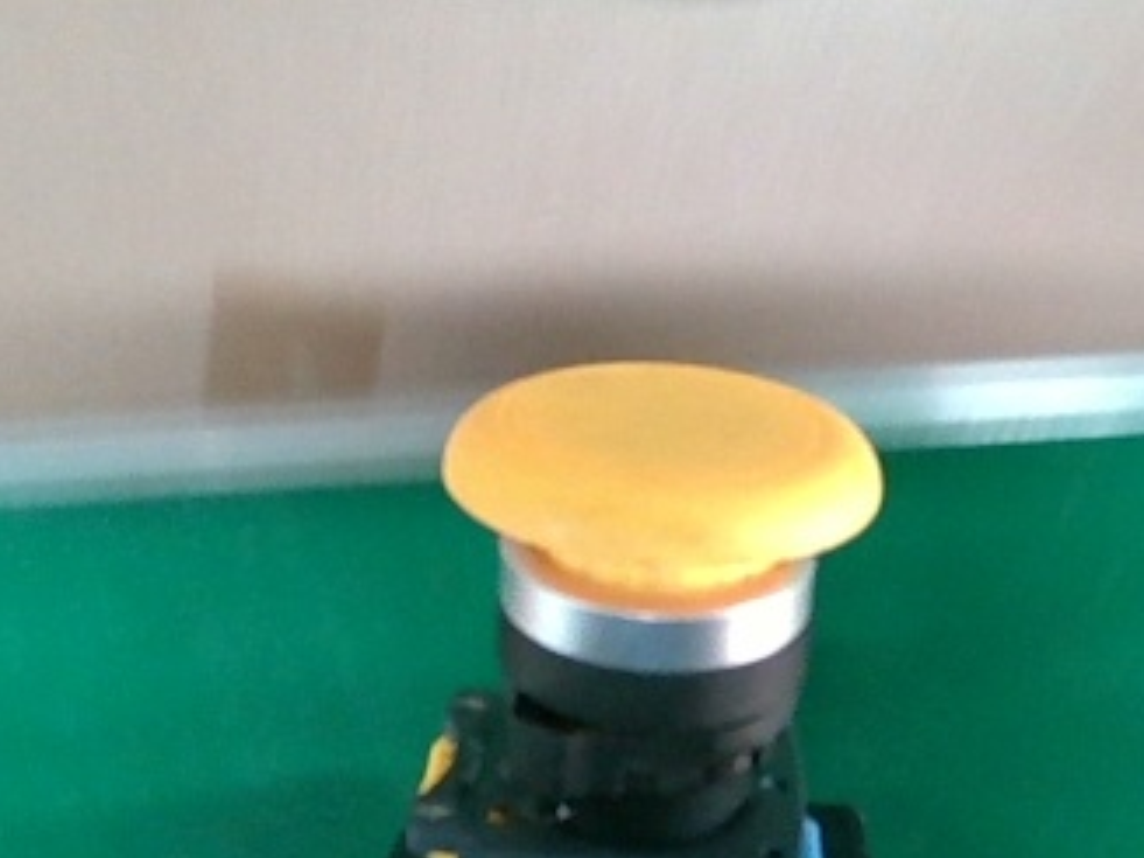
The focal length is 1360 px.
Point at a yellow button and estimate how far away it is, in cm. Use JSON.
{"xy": [666, 485], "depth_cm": 12.3}
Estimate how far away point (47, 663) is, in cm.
20.3
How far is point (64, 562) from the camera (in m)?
0.20
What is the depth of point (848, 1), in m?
0.22
